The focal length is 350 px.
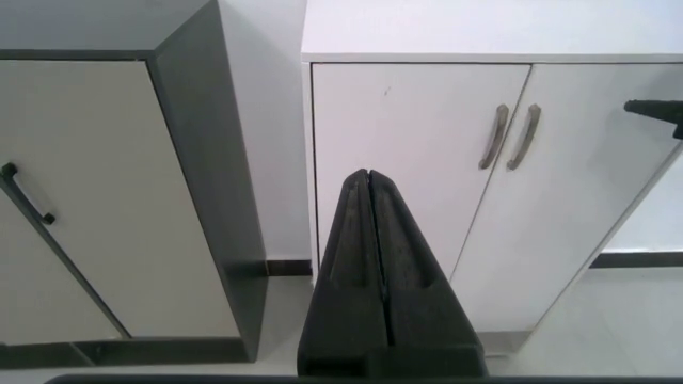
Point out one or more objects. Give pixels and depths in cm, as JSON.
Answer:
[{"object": "dark skirting strip", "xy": [285, 266], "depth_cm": 115.9}, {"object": "pale floor", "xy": [630, 319], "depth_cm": 108.9}]

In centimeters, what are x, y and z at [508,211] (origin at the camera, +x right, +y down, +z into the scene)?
(29.4, 2.6, 59.7)

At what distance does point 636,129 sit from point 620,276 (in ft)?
3.202

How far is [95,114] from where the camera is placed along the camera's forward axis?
1.491 feet

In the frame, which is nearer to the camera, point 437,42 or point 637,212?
point 437,42

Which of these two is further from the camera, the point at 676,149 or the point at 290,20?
the point at 290,20

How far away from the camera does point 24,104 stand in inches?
17.46

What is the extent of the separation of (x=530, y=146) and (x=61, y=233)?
776 millimetres

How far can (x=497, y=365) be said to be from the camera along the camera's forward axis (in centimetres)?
97.4

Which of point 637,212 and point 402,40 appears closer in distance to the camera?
point 402,40

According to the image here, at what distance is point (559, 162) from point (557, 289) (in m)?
0.382

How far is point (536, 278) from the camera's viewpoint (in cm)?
73.6

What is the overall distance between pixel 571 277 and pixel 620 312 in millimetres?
594

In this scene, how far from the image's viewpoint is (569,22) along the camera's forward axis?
1.654ft

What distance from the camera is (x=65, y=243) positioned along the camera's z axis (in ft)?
2.028

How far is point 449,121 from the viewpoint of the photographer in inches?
18.70

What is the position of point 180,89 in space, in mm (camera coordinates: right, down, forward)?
(-215, -148, 482)

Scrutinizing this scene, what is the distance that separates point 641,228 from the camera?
115.1cm
